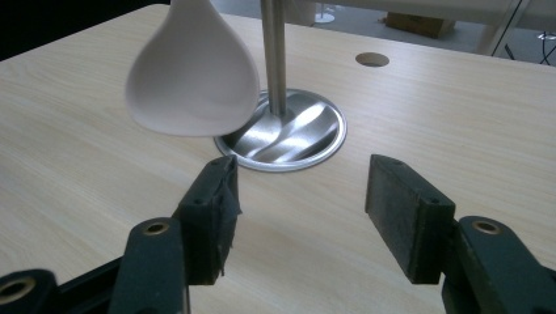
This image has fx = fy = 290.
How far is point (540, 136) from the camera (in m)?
0.297
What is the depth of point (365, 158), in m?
0.285
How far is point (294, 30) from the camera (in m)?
0.516
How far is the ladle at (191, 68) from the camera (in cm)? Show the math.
Real span ≈ 7.8 cm
Endpoints: (131, 68), (255, 68)
Apparent span = 255 - 131 = 124 px
Distance from the camera = focal length · real span / apparent span = 290 · 7.8 / 124 = 18.2 cm
